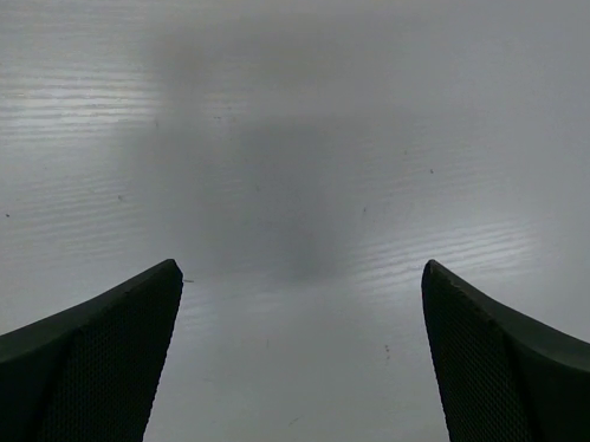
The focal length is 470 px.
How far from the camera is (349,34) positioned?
0.844 ft

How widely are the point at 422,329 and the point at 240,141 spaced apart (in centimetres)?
18.1

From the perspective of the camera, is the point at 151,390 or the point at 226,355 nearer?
the point at 151,390

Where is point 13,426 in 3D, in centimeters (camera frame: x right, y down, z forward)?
(-4.2, 3.1, 7.2)

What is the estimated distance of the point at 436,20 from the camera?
0.267 m

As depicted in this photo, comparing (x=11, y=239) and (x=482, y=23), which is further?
(x=482, y=23)

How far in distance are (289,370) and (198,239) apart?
0.108 meters

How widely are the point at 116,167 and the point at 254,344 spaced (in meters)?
0.134

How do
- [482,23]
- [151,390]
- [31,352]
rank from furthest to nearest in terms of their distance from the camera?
[482,23] → [151,390] → [31,352]

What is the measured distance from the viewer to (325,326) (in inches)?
11.93

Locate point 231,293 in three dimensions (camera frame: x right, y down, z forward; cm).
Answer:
(-3.8, 4.4, 28.1)

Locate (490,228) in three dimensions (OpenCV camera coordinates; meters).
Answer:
(0.135, 0.005, 0.314)

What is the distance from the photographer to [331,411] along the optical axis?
0.322 meters

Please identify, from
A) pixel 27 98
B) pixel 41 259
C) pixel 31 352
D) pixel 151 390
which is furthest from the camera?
pixel 41 259

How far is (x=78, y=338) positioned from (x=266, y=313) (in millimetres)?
205

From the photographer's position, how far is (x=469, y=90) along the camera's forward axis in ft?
0.930

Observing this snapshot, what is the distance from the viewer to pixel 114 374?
0.105 meters

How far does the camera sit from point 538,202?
318 millimetres

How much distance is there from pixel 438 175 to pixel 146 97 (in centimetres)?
18.0

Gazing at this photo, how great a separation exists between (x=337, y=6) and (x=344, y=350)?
0.213 meters

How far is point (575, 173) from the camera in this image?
0.319 m

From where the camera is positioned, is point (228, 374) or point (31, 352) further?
point (228, 374)

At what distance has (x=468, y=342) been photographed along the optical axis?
0.102 meters
